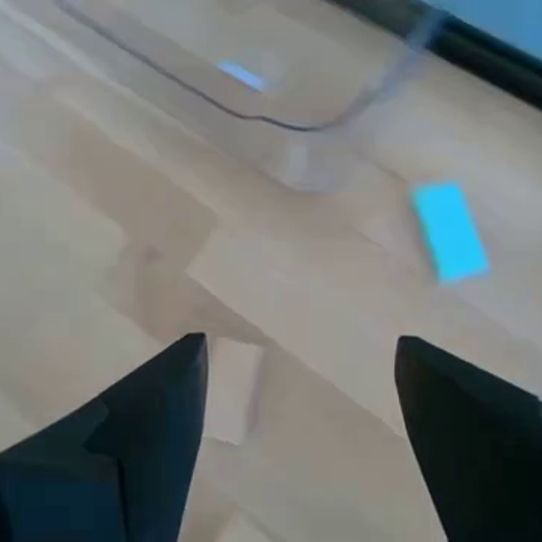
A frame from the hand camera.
1. Could you work out the full three-part move from my fingertips to the tan block at (x=234, y=356)? [cm]
left 2.7 cm, down 11.1 cm and forward 18.8 cm
2. how much do we shift the wrist sideways to center the fingers on the bright blue block at (x=461, y=262)
[cm]
right 12.3 cm
3. Along the approach axis only, how far from the fingertips to the bright blue block at (x=461, y=262)? [cm]
20.6 cm
